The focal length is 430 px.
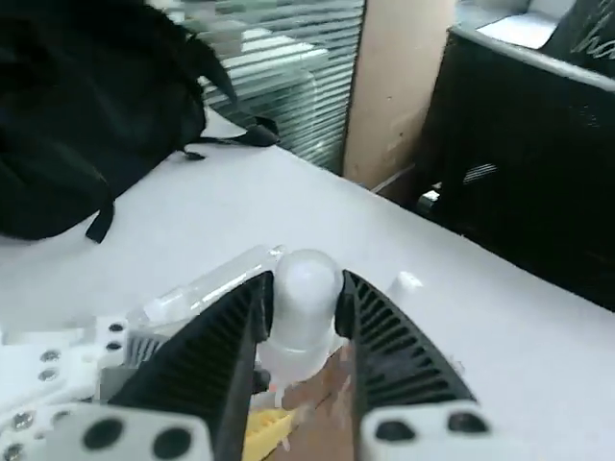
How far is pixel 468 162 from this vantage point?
2.084ft

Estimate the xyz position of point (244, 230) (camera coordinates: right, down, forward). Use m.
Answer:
(-0.093, 0.000, 0.559)

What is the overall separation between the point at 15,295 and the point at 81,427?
1.459 feet

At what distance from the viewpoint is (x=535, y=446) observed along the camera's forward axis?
35.3cm

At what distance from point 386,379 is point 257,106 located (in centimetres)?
90.0

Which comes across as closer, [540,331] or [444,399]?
[444,399]

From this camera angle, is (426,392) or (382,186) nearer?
(426,392)

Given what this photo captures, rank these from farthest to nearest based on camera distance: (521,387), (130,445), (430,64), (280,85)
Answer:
(430,64) → (280,85) → (521,387) → (130,445)

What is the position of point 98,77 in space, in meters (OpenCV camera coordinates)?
(-0.286, -0.201, 0.570)

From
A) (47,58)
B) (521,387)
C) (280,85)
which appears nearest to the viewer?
(521,387)

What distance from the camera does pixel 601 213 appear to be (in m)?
0.53

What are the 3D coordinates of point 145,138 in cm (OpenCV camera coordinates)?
(-23.9, -12.9, 60.6)

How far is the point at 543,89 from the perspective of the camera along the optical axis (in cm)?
49.7

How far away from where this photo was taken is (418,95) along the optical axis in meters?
1.34

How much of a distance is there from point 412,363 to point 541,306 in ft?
1.53

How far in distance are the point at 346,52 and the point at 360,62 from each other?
0.04 m

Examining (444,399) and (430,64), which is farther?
(430,64)

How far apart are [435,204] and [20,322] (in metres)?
0.59

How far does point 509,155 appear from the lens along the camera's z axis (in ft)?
1.89

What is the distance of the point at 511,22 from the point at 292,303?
189.9 centimetres

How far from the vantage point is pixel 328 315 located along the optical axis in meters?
0.14

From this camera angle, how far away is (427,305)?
0.48m

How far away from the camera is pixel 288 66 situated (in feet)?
3.08
